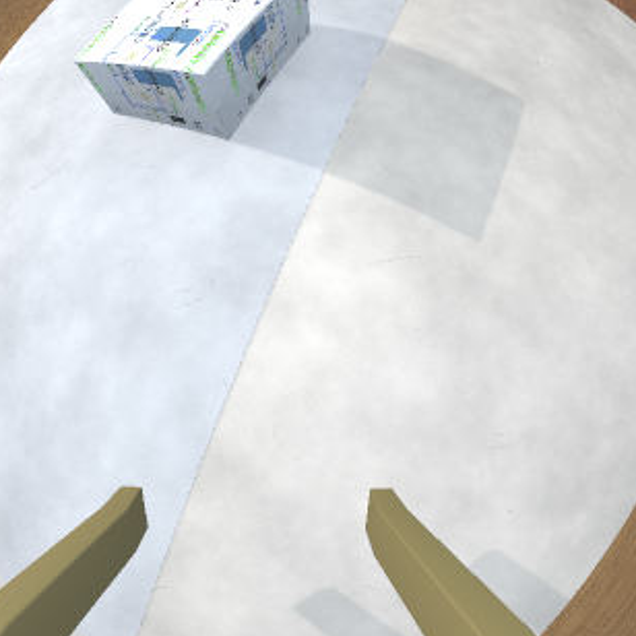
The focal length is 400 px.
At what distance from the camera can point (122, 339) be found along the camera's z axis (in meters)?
0.190

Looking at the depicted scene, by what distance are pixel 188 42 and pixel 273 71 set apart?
0.065 m

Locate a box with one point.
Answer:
(201,44)

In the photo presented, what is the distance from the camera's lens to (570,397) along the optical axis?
18.5cm

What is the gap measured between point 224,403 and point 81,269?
0.114m

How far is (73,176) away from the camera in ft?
0.694

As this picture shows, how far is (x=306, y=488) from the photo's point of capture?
0.576 feet

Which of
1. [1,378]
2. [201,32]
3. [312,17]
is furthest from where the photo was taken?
[312,17]

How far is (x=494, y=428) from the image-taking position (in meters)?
0.182

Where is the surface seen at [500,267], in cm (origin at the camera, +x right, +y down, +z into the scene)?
(9.6, -3.0, 19.8)

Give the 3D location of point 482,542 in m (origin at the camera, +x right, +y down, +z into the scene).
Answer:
(0.087, 0.108, 0.170)

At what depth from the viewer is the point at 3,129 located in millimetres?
226

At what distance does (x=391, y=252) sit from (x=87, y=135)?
20.6 centimetres

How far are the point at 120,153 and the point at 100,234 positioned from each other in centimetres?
5.5

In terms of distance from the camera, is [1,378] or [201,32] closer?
[201,32]

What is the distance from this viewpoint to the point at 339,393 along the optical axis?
18.5 cm

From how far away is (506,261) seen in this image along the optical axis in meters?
0.199
